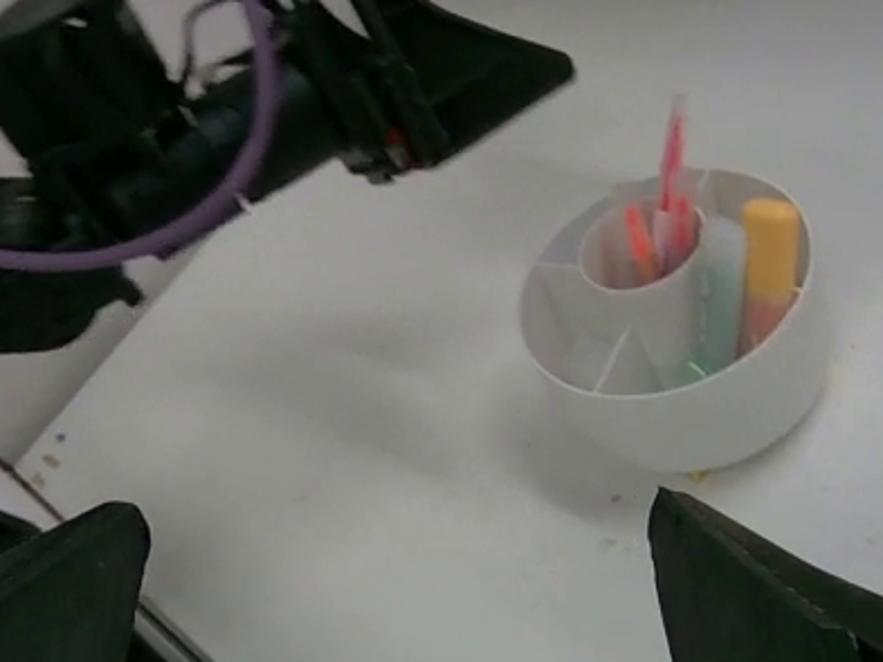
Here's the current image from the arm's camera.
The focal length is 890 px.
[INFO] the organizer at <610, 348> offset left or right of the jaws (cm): right: 9.9
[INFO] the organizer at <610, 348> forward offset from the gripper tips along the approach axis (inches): 9.0
